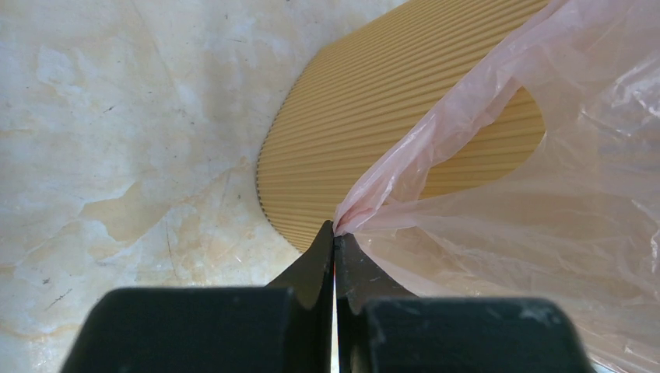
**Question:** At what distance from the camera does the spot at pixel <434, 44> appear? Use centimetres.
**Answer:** approximately 17.0 centimetres

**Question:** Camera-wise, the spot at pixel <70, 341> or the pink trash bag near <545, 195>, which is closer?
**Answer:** the pink trash bag near <545, 195>

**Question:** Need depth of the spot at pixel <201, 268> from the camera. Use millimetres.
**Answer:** approximately 212 millimetres

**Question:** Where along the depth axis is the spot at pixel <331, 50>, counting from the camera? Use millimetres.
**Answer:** approximately 268 millimetres

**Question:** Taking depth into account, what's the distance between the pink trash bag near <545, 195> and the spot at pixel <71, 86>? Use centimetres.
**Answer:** approximately 22.5 centimetres

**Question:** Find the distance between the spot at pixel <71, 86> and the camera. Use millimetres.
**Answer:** approximately 166 millimetres

